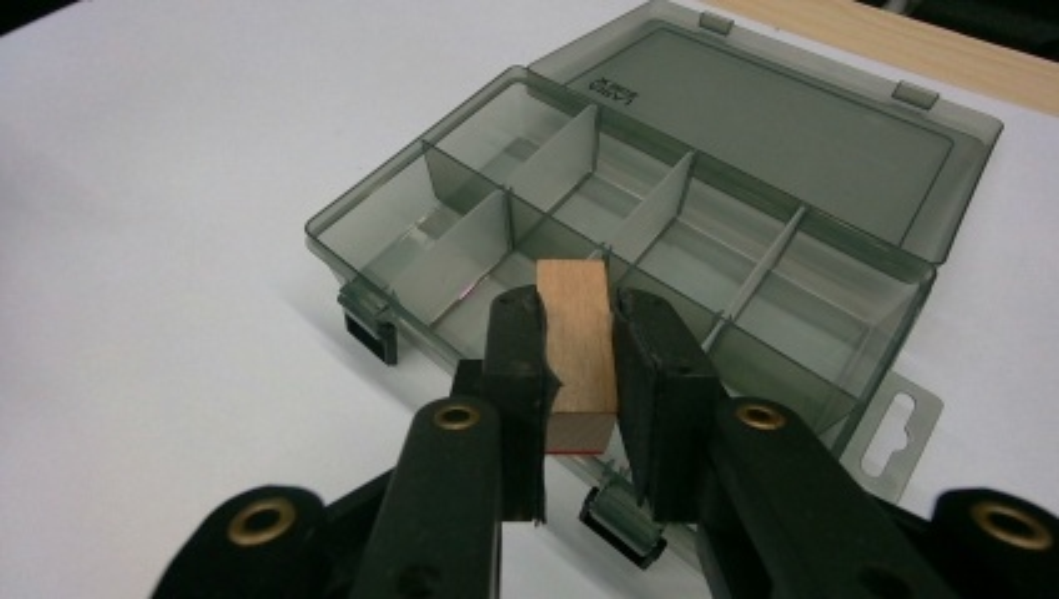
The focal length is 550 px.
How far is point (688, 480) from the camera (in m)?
0.074
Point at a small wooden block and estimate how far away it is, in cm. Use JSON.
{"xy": [575, 348], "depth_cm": 9.0}
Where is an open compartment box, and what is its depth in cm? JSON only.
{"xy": [650, 235], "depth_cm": 23.9}
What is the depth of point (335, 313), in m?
0.236
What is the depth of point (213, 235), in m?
0.262
